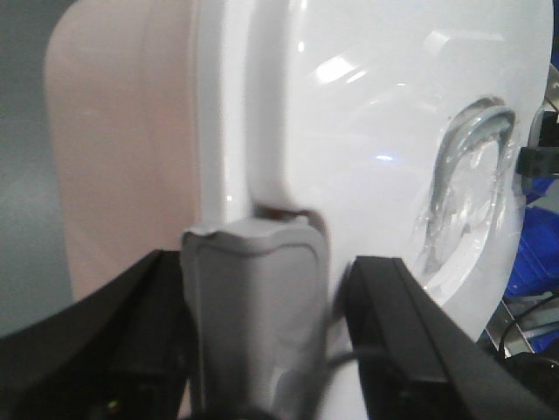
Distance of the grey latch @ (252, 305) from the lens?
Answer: 8.6 centimetres
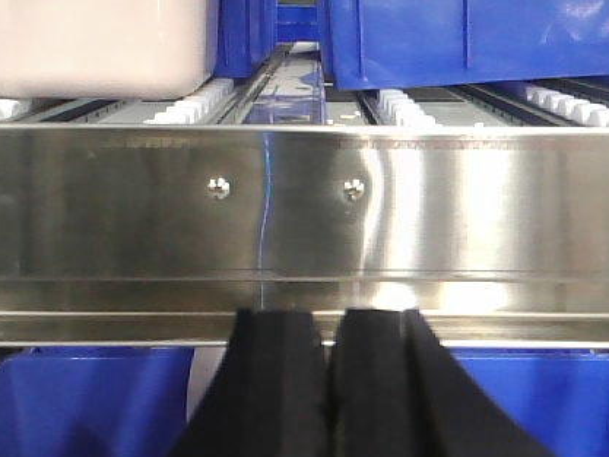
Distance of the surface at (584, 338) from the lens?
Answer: 33.2 centimetres
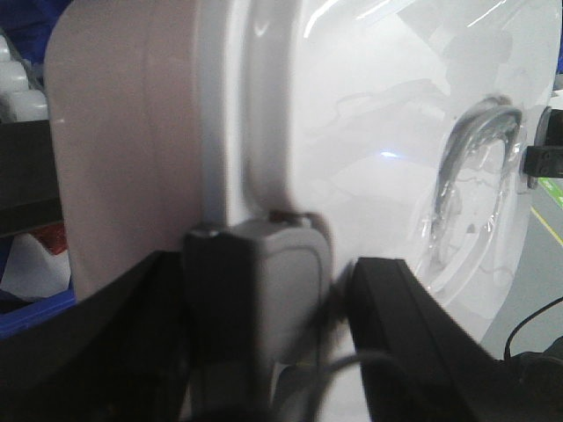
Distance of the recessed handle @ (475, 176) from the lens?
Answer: 18.5 centimetres
